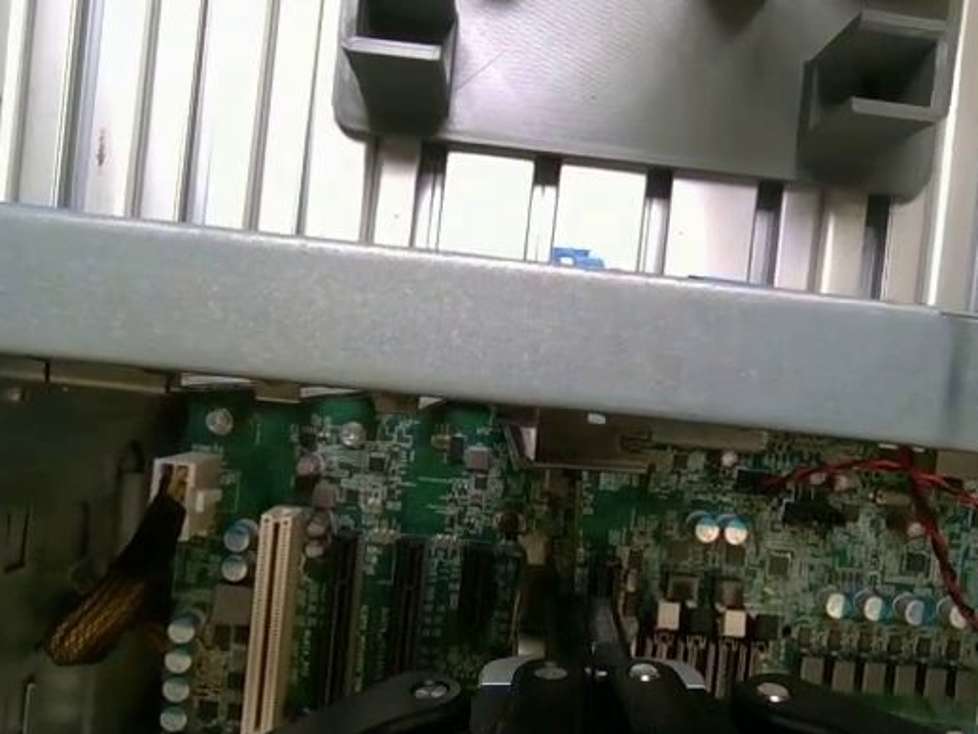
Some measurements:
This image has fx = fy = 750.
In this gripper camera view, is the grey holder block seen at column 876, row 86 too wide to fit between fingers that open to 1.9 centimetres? yes
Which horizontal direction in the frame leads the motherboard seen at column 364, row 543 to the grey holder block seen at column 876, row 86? right
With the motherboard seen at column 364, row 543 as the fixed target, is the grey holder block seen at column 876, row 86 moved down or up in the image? down
